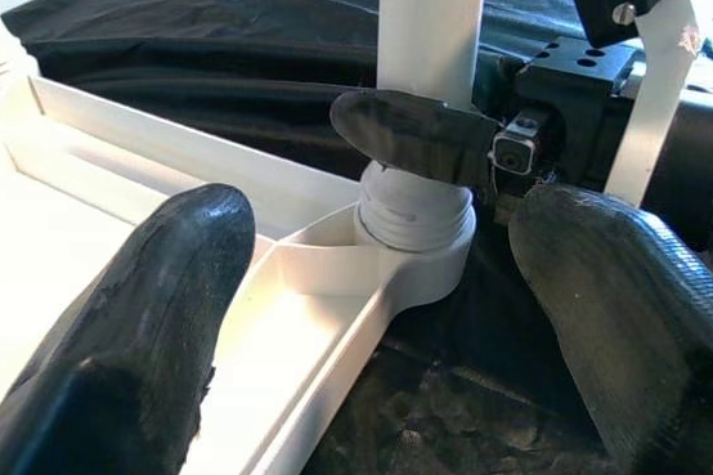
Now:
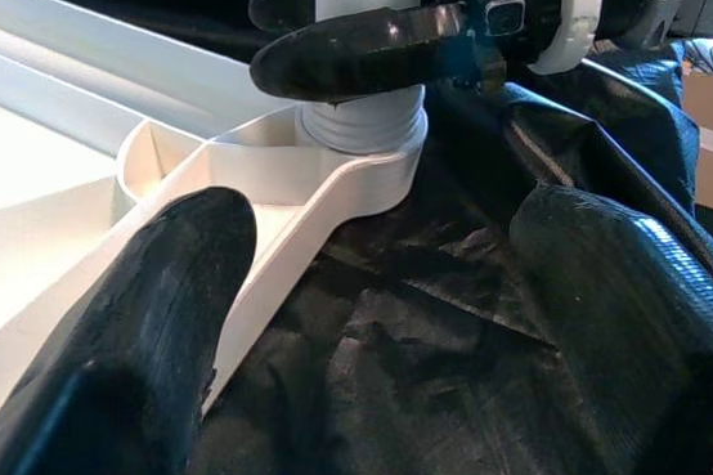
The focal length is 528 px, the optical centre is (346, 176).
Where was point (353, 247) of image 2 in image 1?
[411, 342]
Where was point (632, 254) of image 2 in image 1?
on the gripper
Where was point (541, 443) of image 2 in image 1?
out of view
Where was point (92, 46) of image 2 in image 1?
[173, 155]
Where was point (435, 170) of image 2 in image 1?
[485, 265]
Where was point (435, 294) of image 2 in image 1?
[491, 387]
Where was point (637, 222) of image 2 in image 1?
on the gripper
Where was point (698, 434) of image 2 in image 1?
on the gripper
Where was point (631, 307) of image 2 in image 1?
on the gripper
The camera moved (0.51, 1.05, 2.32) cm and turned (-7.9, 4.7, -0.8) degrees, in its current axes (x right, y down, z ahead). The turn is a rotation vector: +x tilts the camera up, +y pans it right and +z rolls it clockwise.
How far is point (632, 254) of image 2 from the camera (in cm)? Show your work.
Match in image 1: it moves with the camera, so can't triangulate
Depth by eye: about 6.9 cm
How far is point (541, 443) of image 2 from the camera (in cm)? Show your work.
Match in image 1: out of view, so can't triangulate
Depth by eye: about 15.8 cm
